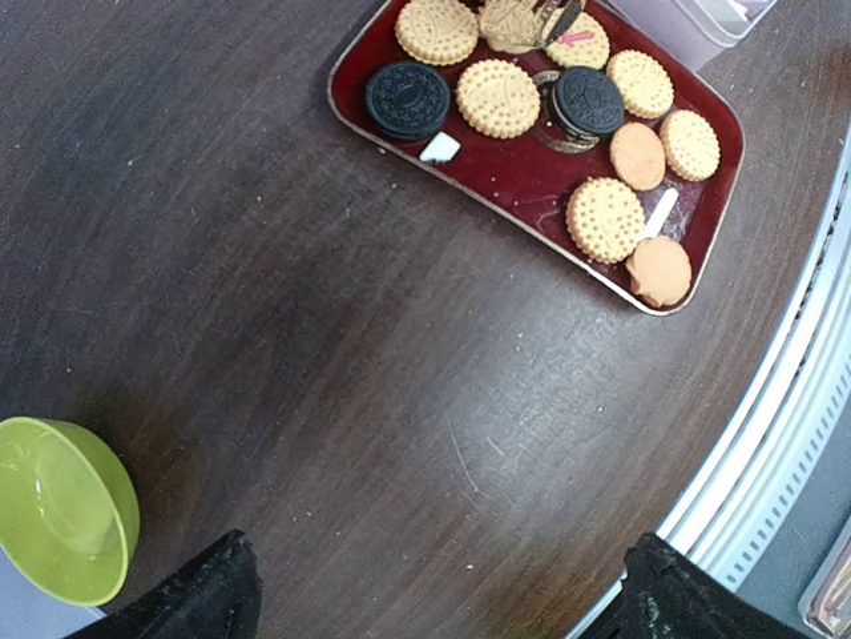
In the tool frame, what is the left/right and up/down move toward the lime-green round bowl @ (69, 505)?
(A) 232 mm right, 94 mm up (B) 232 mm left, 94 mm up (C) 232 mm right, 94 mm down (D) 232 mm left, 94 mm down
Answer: D
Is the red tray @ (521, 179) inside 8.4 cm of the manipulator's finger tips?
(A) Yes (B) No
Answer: B
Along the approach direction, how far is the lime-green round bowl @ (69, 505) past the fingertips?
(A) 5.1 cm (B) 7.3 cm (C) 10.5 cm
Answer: B
